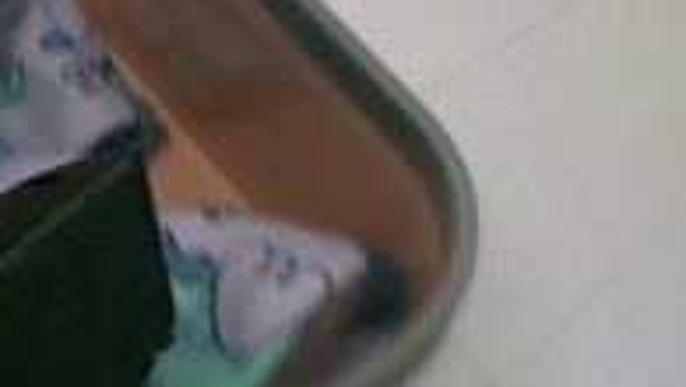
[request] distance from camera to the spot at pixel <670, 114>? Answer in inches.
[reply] About 10.7 inches.
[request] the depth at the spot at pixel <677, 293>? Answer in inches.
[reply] About 9.0 inches.
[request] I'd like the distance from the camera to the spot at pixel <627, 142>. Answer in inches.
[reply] About 10.3 inches.
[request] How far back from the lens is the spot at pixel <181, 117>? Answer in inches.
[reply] About 9.5 inches.
